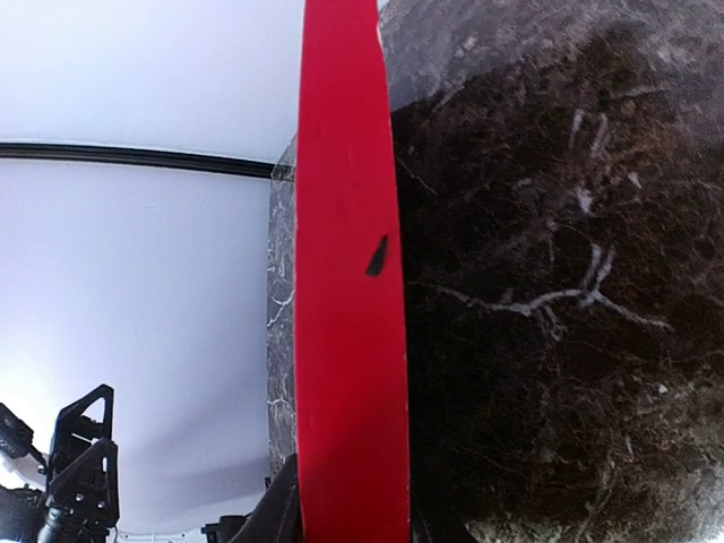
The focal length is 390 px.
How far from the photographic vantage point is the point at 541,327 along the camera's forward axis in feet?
0.639

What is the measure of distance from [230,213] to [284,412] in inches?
18.44

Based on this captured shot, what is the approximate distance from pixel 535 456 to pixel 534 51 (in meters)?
0.242

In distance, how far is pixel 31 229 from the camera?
654 millimetres

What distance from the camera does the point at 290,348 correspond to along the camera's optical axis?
0.634 metres

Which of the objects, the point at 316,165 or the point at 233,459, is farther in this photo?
the point at 233,459

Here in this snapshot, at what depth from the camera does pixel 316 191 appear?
7.9 cm

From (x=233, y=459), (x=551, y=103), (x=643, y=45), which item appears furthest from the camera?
(x=233, y=459)

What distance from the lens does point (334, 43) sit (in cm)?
9.3

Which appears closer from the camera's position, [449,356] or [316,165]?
[316,165]

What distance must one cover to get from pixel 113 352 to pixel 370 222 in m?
0.815

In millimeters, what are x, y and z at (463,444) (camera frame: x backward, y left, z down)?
(-241, -76, 118)

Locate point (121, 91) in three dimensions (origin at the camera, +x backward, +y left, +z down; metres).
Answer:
(-0.559, 0.413, -0.325)

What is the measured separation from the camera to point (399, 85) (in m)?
0.351

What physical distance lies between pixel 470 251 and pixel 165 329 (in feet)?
2.299

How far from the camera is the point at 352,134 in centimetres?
8.3

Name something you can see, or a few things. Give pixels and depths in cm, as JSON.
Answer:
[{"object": "red rail", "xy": [345, 283], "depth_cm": 7.5}]

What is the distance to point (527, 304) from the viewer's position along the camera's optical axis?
205 millimetres
